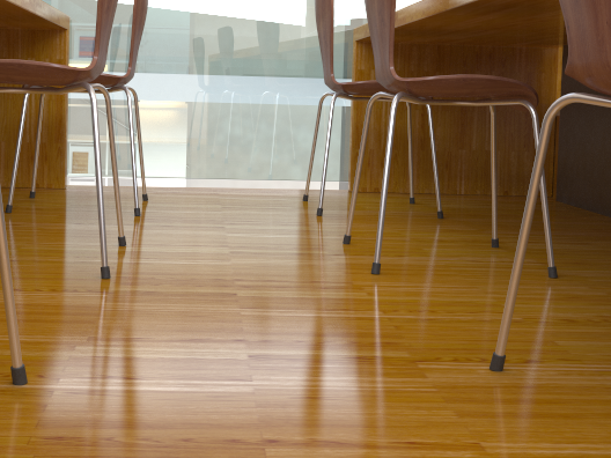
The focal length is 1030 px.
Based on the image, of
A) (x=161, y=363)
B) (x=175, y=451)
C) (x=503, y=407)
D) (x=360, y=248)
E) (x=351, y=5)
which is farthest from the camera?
(x=351, y=5)

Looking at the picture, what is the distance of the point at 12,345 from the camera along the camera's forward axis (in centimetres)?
120

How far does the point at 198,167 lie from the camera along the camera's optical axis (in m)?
3.76

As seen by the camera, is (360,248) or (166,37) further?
(166,37)

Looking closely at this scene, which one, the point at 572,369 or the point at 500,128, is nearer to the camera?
the point at 572,369

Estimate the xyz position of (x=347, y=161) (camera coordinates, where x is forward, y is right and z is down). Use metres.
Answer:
(3.86, 0.16, -0.25)

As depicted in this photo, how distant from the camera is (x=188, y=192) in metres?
3.59

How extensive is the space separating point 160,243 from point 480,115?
1814 millimetres

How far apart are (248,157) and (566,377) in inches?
99.5

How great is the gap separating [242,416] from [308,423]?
7 centimetres

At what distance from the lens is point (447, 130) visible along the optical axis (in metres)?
3.82

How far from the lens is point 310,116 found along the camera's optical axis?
12.5ft

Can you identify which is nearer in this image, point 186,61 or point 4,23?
point 4,23

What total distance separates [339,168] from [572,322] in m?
2.21

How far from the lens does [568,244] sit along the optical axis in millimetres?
2616

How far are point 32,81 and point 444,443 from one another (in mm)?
1179

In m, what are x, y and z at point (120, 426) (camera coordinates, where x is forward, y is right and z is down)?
(1.09, -0.19, 0.21)

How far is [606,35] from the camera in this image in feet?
3.61

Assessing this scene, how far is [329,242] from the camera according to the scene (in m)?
2.50

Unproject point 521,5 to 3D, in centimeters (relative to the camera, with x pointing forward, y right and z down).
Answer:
(218, 46, -48)

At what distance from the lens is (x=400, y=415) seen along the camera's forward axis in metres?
1.17

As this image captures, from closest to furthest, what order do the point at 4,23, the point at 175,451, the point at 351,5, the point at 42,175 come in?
the point at 175,451, the point at 4,23, the point at 42,175, the point at 351,5

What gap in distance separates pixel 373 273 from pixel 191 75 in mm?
1845
